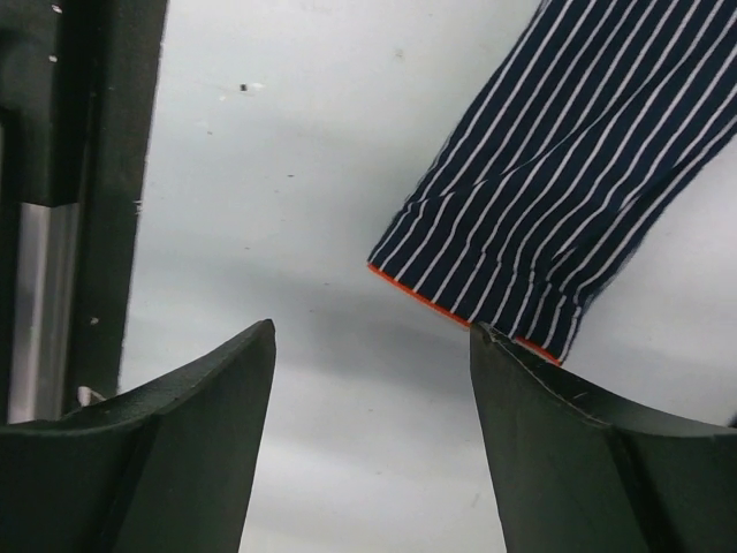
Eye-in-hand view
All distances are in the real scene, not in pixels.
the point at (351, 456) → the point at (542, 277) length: 120 millimeters
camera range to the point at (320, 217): 182 millimeters
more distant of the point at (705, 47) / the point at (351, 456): the point at (351, 456)
